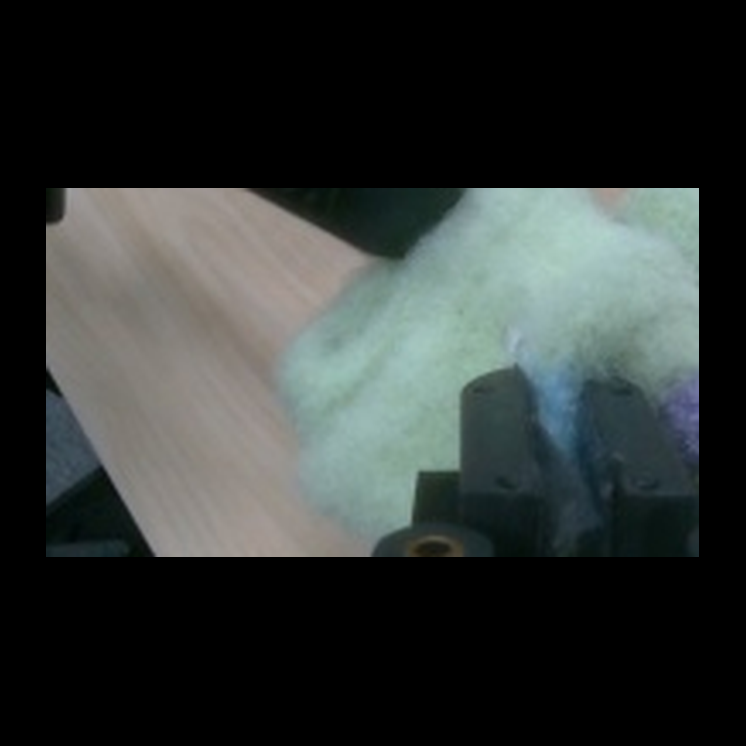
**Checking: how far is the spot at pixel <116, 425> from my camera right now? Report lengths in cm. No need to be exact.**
24

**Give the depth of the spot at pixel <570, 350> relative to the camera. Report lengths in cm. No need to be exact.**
10

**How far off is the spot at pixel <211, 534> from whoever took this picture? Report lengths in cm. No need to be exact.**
20

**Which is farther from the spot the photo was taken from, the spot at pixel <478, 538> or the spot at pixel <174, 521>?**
spot at pixel <174, 521>

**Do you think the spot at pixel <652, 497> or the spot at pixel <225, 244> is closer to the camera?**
spot at pixel <652, 497>

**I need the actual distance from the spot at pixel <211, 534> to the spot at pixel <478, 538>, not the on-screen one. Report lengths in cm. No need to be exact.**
14

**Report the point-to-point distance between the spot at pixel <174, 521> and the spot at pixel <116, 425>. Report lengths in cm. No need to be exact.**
5

